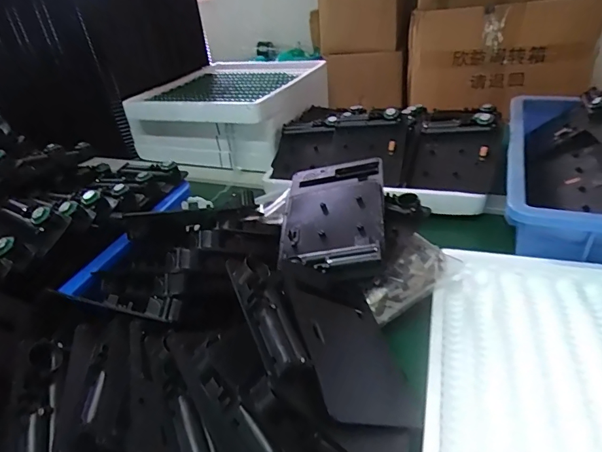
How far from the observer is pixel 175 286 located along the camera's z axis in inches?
14.07

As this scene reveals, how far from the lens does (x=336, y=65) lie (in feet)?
7.010

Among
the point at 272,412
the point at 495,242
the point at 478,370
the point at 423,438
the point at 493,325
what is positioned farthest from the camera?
the point at 495,242

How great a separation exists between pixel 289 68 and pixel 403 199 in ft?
1.884

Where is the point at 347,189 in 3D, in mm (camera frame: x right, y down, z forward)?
(53, -42, 495)

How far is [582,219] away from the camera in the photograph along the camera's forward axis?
0.448m

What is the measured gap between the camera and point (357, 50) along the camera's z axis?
2.103 meters

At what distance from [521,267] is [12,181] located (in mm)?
569

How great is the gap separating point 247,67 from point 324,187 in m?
0.606

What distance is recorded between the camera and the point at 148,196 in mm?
535

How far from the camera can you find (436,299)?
1.386 ft

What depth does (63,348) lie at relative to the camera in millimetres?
310

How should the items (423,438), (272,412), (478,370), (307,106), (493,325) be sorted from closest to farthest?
1. (272,412)
2. (423,438)
3. (478,370)
4. (493,325)
5. (307,106)

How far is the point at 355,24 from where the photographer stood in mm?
2039

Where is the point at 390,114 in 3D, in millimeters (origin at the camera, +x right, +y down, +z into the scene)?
(135, -168, 653)

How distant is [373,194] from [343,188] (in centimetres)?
4.0

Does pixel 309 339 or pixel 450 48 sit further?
pixel 450 48

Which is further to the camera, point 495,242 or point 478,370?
point 495,242

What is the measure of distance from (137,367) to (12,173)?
13.06 inches

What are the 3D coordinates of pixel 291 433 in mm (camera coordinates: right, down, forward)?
(-6, 128, 266)

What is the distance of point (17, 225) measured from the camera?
437 mm

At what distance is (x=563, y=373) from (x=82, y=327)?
1.283ft

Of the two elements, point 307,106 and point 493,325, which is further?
point 307,106
